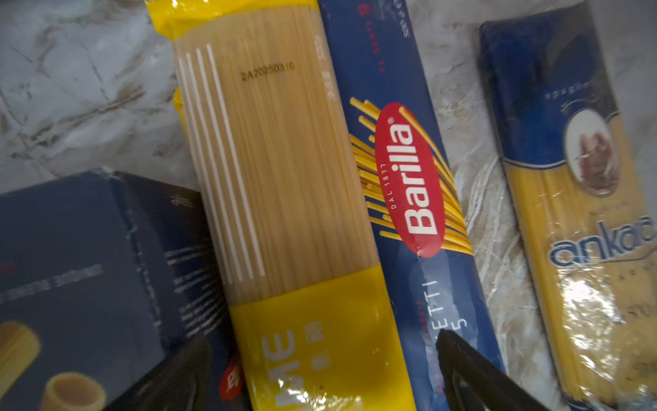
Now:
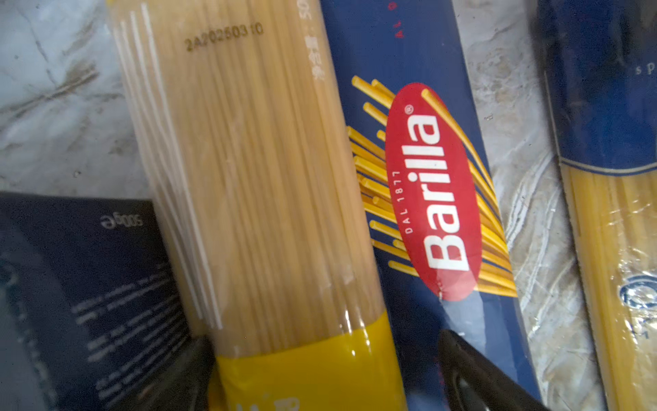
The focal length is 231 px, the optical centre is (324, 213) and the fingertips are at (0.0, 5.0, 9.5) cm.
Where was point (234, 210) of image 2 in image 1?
[276, 189]
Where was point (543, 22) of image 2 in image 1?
[485, 61]
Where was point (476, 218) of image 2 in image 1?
[440, 196]
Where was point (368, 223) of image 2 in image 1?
[364, 200]
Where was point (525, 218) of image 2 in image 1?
[481, 204]
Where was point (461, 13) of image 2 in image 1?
[426, 52]
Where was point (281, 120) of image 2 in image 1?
[306, 127]
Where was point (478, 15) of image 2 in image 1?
[438, 54]
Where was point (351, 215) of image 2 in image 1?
[354, 191]
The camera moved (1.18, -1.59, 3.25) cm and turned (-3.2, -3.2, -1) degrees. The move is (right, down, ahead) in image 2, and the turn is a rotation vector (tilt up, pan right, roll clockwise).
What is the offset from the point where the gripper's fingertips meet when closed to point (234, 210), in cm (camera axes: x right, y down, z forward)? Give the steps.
In image 1: (276, 189)
Lens distortion: small
Without the rotation = (276, 189) rotated by (3.2, 3.2, 1) degrees = (290, 175)
Shift in x = 290 - 234 = 56 px
Pixels from centre = 290 - 324 = -34 px
Depth = (focal length · move right - pixels from centre · move ahead) / shift = (231 · 1.18 - (-34) · 3.25) / 56 = (272.58 - (-110.5)) / 56 = 383.08 / 56 = 6.8 cm
Right of the camera = (x - centre x) · depth / focal length = (234 - 324) · 6.8 / 231 = -2.6 cm
Down from the camera = (y - centre y) · depth / focal length = (210 - 213) · 6.8 / 231 = -0.1 cm
Offset = (right, down, depth) - fingertips = (-2.6, -0.1, 6.8) - (0.0, 5.0, 9.5) = (-2.6, -5.1, -2.7) cm
Is that point where the fingertips would close? no
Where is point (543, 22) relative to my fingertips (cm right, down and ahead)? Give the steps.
In image 1: (485, 61)
Lens distortion: small
Without the rotation = (485, 61) rotated by (3.2, 3.2, 1) degrees = (515, 38)
Shift in x = 515 - 543 = -28 px
Pixels from centre = 515 - 324 = 191 px
Depth = (focal length · move right - pixels from centre · move ahead) / shift = (231 · 1.18 - 191 · 3.25) / (-28) = (272.58 - 620.75) / (-28) = -348.17 / (-28) = 12.4 cm
Right of the camera ≈ 11.8 cm
Down from the camera ≈ -9.6 cm
Offset = (right, down, depth) - fingertips = (11.8, -9.6, 12.4) - (0.0, 5.0, 9.5) = (11.8, -14.6, 2.9) cm
Is that point where the fingertips would close? no
